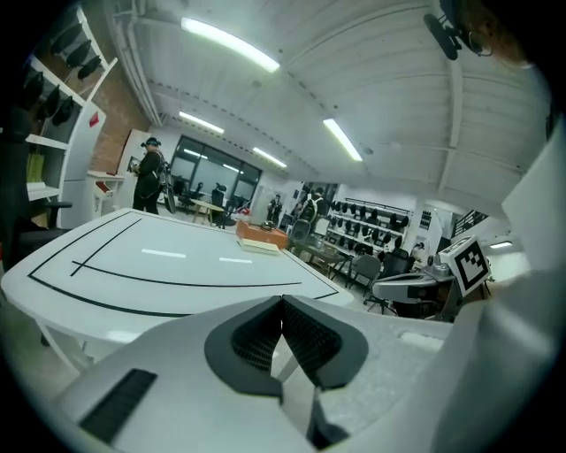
### Tell me the distance from the viewpoint to point (348,153). Give it in centimetres. A rough figure will do. Tell me briefly.
That's 277 cm.

### What's the range from the camera to point (235,168), in centimetres? A rough figure will do. Tell me briefly.
It's roughly 449 cm from the lens.

### I'd like to know how much farther the case seen at (258,249) is than point (175,280) from where the camera is. Give it in centimetres. A rough figure will do. Tell me briefly.
The case seen at (258,249) sits 33 cm further back.

### Report the point-to-point distance between point (235,168) and the case seen at (258,249). Give it in centimetres. A rough figure will do. Tell me briefly.
Approximately 483 cm.

### What's the depth to point (167,289), in centimetres? A rough figure will do. Tell me briefly.
18 cm or so.

### Given point (190,232) and point (210,269), return the one closer to the camera. Tell me briefly.
The nearer one is point (210,269).

### In this photo, does point (393,244) lie less than 99 cm from the point the shot was taken from? Write 1 for yes and 0 for no.
0

### Point (190,232) is how far from point (210,269), in centimetres? A rough figure will do. Tell me briefly.
It comes to 28 cm.

